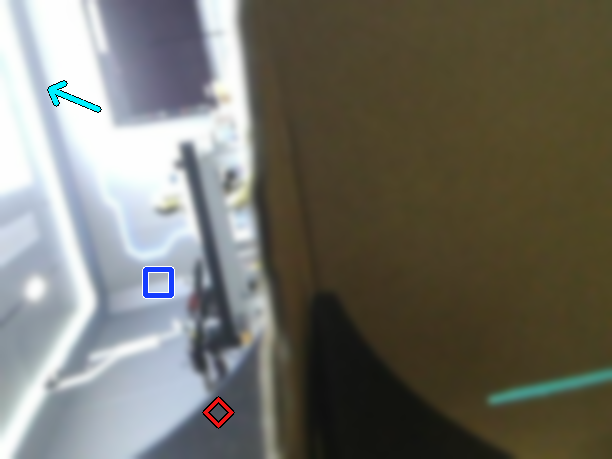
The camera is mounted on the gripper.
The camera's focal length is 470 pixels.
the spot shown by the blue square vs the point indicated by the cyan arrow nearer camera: The point indicated by the cyan arrow
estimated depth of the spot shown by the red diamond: 0.2 feet
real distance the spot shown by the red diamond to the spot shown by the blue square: 21.8 feet
